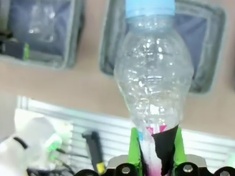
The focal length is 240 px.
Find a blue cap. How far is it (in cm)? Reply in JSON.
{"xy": [151, 3], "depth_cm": 13.3}
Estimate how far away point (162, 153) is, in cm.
12.5
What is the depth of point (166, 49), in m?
0.13
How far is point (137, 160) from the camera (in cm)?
12.5
